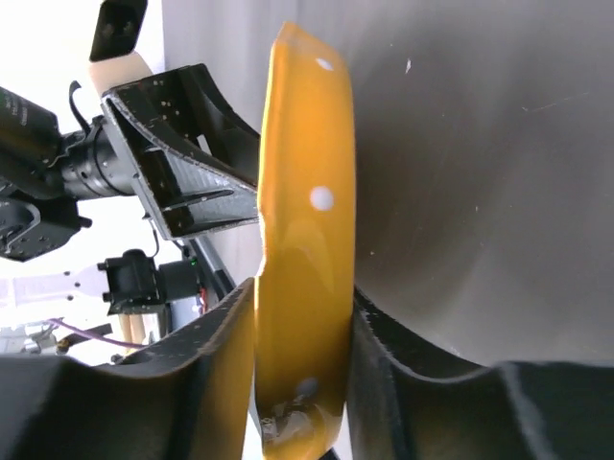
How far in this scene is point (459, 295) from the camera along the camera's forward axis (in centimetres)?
18.1

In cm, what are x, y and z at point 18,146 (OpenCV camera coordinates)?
(-18.9, -5.7, 24.3)

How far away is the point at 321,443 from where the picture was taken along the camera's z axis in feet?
0.366

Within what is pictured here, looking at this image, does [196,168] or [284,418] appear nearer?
[284,418]

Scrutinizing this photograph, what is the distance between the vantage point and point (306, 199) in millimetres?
101

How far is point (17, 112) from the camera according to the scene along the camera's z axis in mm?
239

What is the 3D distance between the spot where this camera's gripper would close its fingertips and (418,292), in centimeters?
8.5

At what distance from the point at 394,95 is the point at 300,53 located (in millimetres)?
102

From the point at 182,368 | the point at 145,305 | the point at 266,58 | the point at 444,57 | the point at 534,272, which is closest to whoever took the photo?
the point at 182,368

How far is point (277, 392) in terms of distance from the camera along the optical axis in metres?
0.104

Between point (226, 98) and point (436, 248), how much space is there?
0.315m

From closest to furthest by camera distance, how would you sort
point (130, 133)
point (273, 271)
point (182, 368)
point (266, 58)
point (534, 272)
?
point (182, 368)
point (273, 271)
point (534, 272)
point (130, 133)
point (266, 58)

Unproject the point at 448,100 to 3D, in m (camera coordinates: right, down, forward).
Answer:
(0.064, -0.060, 0.169)

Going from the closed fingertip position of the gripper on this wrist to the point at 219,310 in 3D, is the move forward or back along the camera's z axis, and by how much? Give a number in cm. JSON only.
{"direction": "back", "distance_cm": 4.5}

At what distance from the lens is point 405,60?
18.7cm

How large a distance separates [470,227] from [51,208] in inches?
12.09

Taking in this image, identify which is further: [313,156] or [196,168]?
[196,168]

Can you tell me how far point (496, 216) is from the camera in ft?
0.515

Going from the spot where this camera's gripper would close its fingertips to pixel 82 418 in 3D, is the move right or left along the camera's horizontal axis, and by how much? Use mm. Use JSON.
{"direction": "left", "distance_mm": 18}

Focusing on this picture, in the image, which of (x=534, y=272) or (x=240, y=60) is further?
(x=240, y=60)

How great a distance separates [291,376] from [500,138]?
4.84 inches

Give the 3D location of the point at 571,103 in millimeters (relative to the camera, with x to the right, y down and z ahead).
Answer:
(90, -44, 127)

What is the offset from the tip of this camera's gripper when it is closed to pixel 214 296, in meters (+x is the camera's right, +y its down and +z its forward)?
(-0.133, 0.074, 0.408)

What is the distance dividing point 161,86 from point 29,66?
21.40 inches

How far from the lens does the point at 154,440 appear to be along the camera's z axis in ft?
0.173

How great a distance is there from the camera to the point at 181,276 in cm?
58.6

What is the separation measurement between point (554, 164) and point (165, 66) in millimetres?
682
